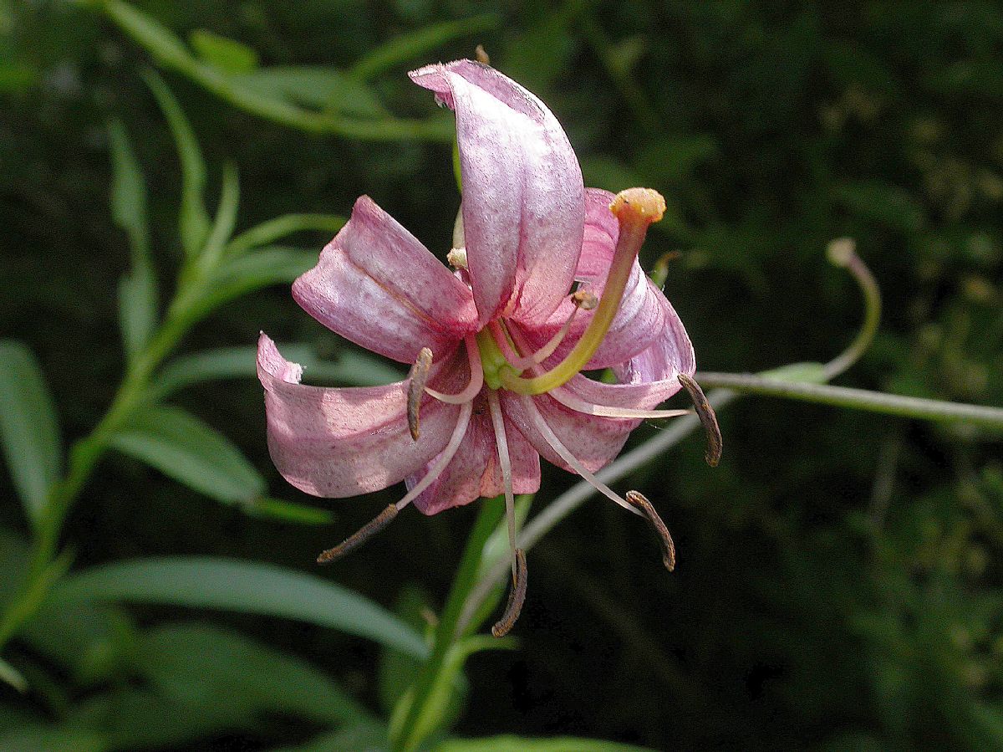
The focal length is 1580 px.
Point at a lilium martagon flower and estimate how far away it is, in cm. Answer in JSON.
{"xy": [486, 329], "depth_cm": 14.9}
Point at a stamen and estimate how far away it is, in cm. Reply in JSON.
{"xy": [511, 522], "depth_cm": 14.5}
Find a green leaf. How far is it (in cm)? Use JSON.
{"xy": [242, 595], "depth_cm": 20.2}
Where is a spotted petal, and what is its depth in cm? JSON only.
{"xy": [512, 191], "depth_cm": 13.3}
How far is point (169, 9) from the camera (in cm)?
26.0
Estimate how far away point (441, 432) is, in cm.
14.7
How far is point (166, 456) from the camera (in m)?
0.196
